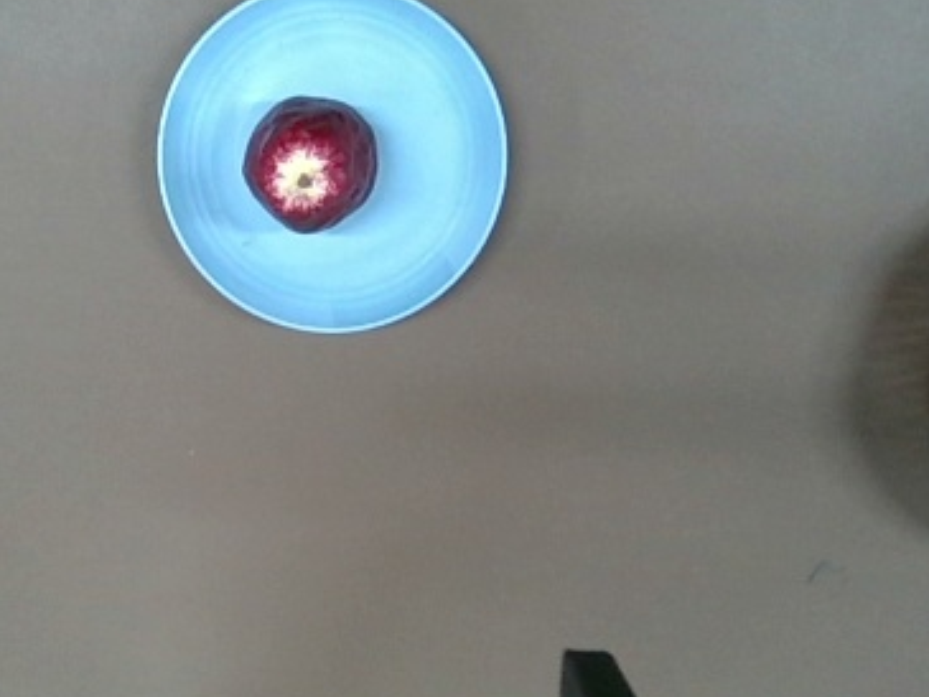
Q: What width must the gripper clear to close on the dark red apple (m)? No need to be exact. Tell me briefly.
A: Around 0.07 metres, I'd say.
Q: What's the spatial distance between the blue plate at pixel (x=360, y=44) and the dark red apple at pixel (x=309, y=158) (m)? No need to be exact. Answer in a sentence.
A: It's about 0.10 metres.
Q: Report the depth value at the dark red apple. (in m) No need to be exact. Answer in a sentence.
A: It's 0.51 metres away.
